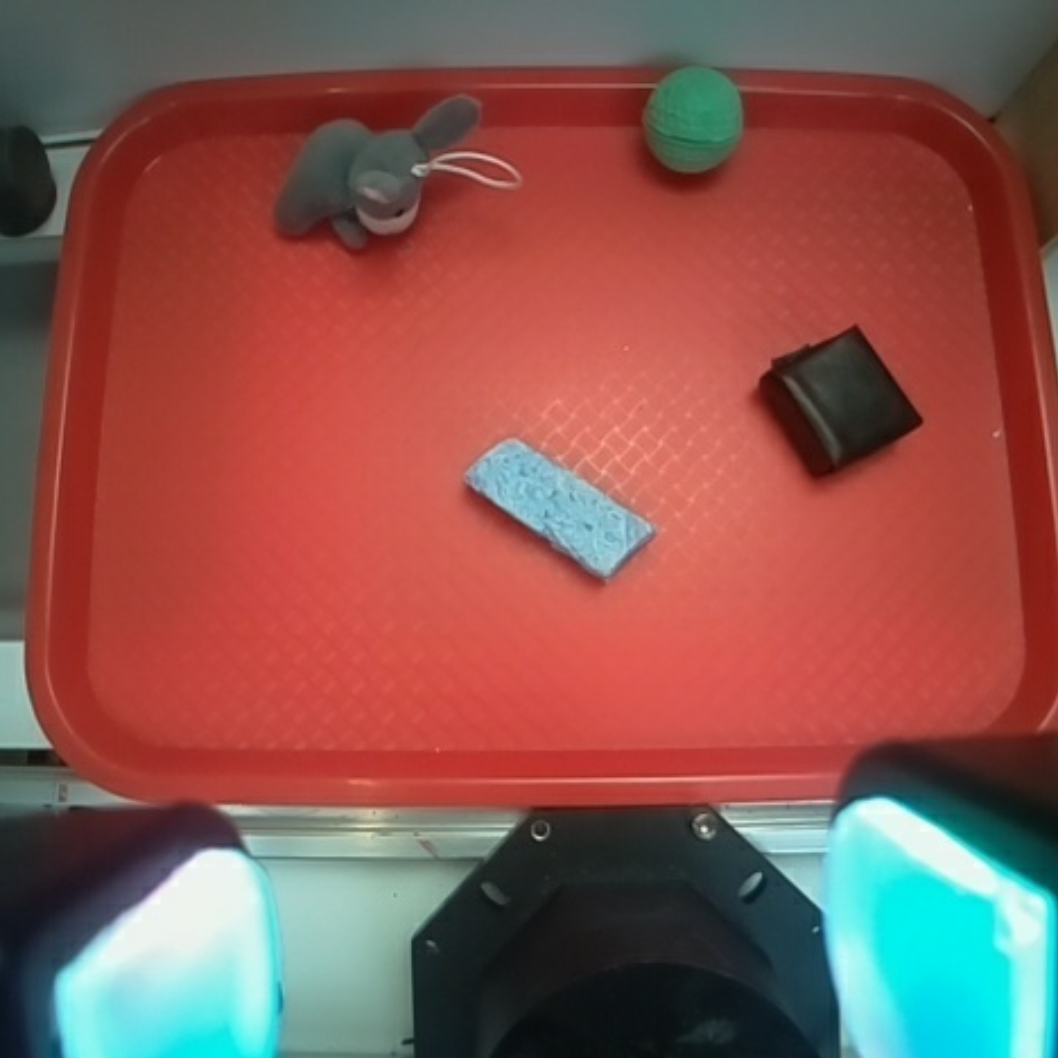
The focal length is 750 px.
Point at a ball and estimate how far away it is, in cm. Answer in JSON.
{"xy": [692, 116], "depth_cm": 30.5}
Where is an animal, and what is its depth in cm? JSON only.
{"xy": [376, 172], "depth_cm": 28.4}
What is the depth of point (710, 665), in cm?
29.5
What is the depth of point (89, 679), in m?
0.288
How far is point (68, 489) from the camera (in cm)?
29.0
